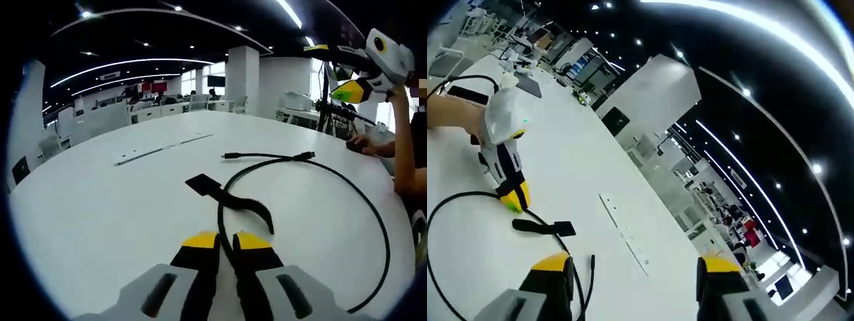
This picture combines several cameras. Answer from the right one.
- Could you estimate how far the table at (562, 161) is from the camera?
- Its depth is about 18.5 inches.
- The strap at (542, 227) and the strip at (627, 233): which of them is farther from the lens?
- Probably the strip.
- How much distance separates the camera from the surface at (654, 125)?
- Depth: 131.8 inches.
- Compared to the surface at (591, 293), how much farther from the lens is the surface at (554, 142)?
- The surface at (554, 142) is farther by 12.2 inches.
